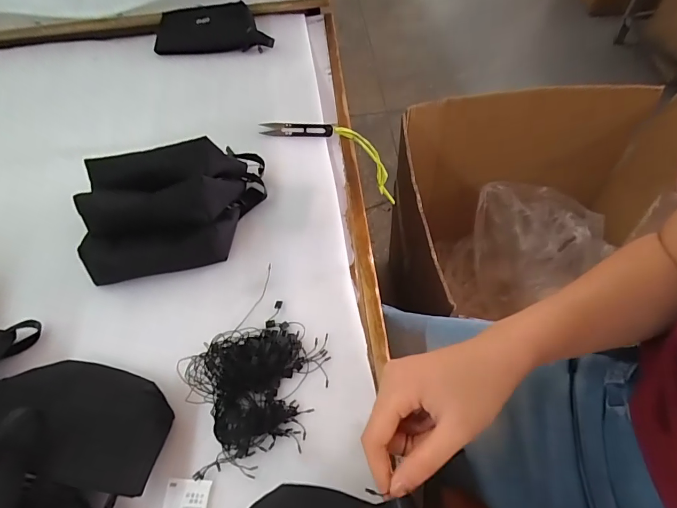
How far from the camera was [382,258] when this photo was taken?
1.33 metres

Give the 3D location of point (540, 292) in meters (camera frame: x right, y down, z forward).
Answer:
(0.529, 0.101, 1.059)

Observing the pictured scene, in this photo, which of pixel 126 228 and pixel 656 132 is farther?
pixel 656 132

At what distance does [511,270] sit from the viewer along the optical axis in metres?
1.14

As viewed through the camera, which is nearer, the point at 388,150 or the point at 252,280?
the point at 252,280

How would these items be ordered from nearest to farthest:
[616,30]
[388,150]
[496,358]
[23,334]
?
[496,358] → [23,334] → [388,150] → [616,30]

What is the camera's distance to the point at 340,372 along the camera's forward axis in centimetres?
39.7

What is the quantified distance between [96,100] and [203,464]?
59.8cm

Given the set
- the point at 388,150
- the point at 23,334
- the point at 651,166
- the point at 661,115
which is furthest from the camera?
the point at 388,150

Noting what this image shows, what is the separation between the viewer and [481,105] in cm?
86.6

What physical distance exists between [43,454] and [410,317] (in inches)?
15.88

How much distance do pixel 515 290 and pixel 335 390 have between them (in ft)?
2.69

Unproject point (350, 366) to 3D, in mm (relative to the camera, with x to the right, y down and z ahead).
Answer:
(12, 112, 401)

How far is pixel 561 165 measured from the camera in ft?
3.53

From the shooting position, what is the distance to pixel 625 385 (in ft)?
1.16

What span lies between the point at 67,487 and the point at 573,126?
113.3 cm

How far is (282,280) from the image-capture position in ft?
1.52

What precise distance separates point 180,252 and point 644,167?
1.24 metres

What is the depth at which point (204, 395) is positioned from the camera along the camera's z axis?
36.6cm

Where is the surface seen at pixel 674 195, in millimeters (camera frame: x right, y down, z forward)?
(682, -119, 820)

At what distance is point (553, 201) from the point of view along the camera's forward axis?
1.06 meters

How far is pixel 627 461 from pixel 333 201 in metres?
0.39

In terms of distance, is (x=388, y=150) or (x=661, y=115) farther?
(x=388, y=150)
